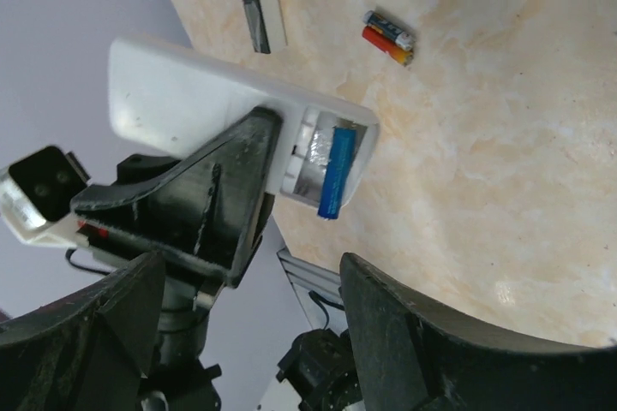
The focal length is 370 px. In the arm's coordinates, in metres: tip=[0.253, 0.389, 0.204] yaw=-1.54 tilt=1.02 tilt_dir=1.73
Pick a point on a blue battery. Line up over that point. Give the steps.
Blue battery: at (336, 170)
Spot straight below the gripper: (536, 99)
Error right in the image ≈ -0.014 m
Error up in the image ≈ 0.006 m (measured parallel to the ground, though from here the point appears below the landing spot)
Image right, in the arm's axes = (cos(yaw), sin(yaw)) = (cos(-1.54), sin(-1.54)) = (0.031, -1.000)
Image up, in the arm's axes = (-sin(yaw), cos(yaw)) = (1.000, 0.031)
Move = error right × image right + error up × image up = -0.014 × (0.031, -1.000) + 0.006 × (1.000, 0.031) = (0.006, 0.014) m
Goal = tip + move = (0.253, 0.389) + (0.006, 0.014) = (0.259, 0.403) m
Length of the move = √(0.006² + 0.014²) = 0.015 m
Lined up before the move (within 0.02 m)? 0.015 < 0.02, so yes
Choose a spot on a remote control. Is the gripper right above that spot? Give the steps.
Remote control: at (196, 98)
Spot straight below the gripper: (536, 99)
Error right in the image ≈ -0.074 m
Error up in the image ≈ 0.020 m
Image right, in the arm's axes = (cos(yaw), sin(yaw)) = (cos(-1.54), sin(-1.54)) = (0.031, -1.000)
Image up, in the arm's axes = (-sin(yaw), cos(yaw)) = (1.000, 0.031)
Move = error right × image right + error up × image up = -0.074 × (0.031, -1.000) + 0.020 × (1.000, 0.031) = (0.018, 0.075) m
Goal = tip + move = (0.253, 0.389) + (0.018, 0.075) = (0.271, 0.464) m
Length of the move = √(0.018² + 0.075²) = 0.077 m
Lined up (within 0.02 m)? 0.077 ≥ 0.02, so no
